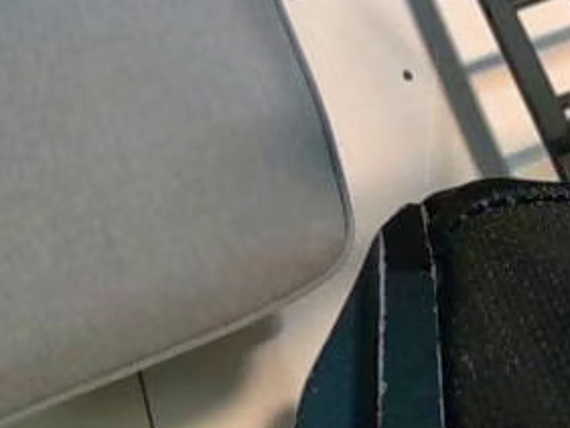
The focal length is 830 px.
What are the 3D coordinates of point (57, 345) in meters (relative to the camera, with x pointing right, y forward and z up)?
(-0.116, 0.461, -0.067)

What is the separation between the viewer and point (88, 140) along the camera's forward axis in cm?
48.5

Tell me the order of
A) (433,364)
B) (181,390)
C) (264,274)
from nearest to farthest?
(433,364)
(264,274)
(181,390)

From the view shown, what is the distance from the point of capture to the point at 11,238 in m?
0.474

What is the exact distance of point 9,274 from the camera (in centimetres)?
46.9

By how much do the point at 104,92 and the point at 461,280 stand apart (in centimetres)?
42.9

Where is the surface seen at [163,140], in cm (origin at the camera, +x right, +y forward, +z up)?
(-6.8, 48.0, 4.2)

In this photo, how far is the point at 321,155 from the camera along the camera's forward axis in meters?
0.484

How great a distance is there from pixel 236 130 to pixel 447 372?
0.406 metres

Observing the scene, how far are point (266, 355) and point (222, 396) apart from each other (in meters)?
0.054

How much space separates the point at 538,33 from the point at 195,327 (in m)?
0.563

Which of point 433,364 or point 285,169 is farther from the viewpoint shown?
point 285,169

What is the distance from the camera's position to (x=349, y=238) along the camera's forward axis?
479mm

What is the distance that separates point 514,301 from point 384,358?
15 mm

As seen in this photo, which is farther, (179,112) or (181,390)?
(181,390)

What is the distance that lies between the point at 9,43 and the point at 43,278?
0.484 ft

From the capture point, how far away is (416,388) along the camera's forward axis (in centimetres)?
7.8

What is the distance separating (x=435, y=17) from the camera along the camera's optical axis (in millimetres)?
883

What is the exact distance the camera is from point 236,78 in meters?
0.489

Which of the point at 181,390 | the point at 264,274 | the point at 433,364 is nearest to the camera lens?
the point at 433,364

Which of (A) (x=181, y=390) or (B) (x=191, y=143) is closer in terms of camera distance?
(B) (x=191, y=143)

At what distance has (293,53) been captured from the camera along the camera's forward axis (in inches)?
20.17

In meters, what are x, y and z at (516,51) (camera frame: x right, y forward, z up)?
(0.209, 0.723, 0.147)
